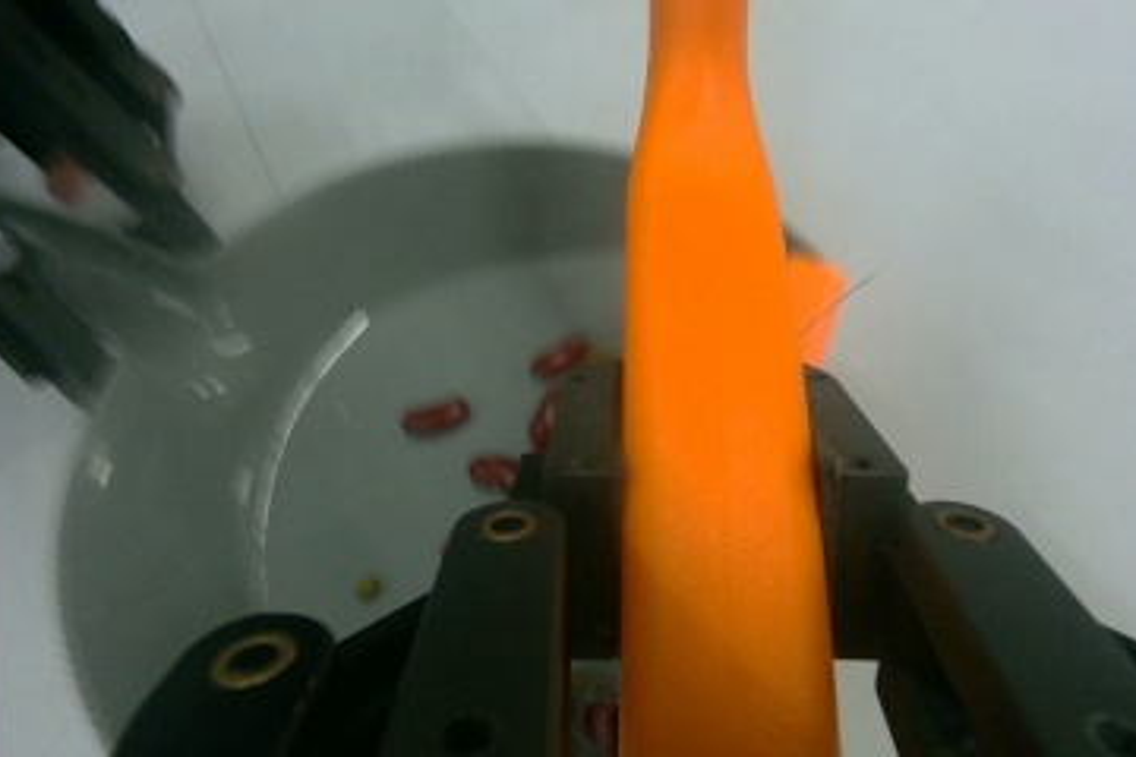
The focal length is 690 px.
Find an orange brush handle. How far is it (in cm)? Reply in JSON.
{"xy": [724, 610], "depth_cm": 7.3}
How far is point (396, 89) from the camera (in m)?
0.263
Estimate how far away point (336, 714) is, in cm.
5.9
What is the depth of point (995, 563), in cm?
6.5
